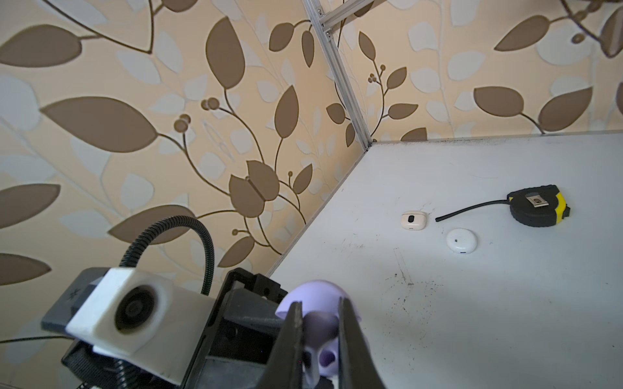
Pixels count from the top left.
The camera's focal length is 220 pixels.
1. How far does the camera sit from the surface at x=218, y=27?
It's 52.6 cm away.
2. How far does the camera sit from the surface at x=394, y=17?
It's 57.3 cm away.
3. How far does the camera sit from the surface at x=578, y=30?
It's 40.3 cm away.
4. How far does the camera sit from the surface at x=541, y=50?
It's 44.8 cm away.
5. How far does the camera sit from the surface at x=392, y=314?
It's 39.3 cm away.
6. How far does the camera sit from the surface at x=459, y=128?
It's 65.1 cm away.
